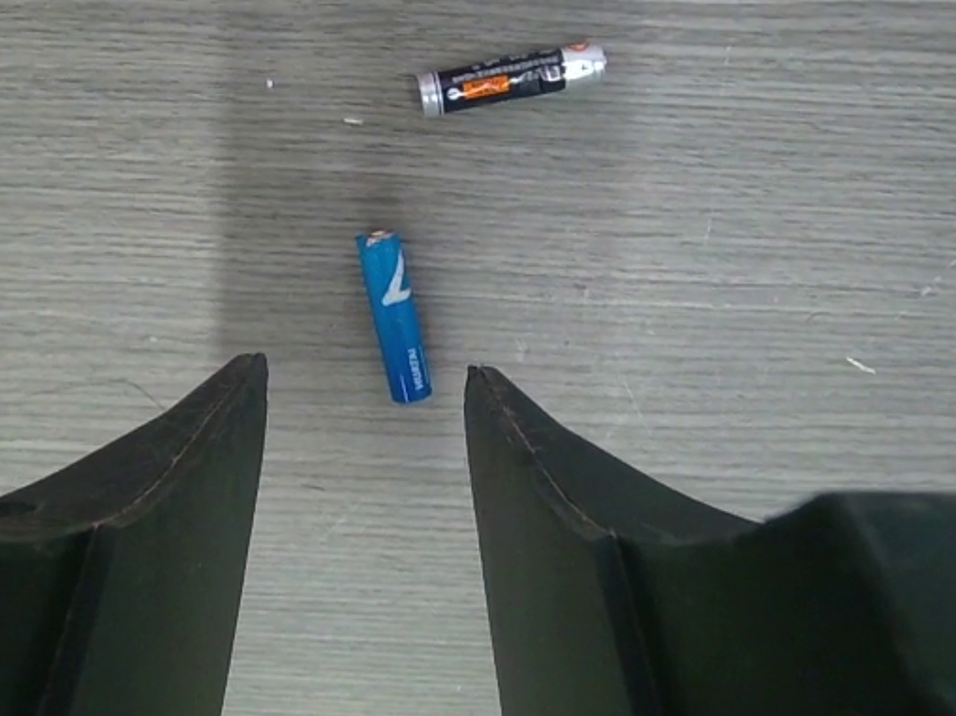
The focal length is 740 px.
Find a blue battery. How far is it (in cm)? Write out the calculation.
Location: (380, 249)
Edge pixels: (376, 231), (413, 402)
Size in pixels = sqrt((413 - 376)^2 + (402 - 231)^2) = 175 px
Actual size: about 4.3 cm
Depth = focal length * actual size / size in pixels = 740 * 4.3 / 175 = 18.2 cm
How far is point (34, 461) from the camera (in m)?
0.194
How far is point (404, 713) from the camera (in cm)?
20.7
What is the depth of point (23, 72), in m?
0.175
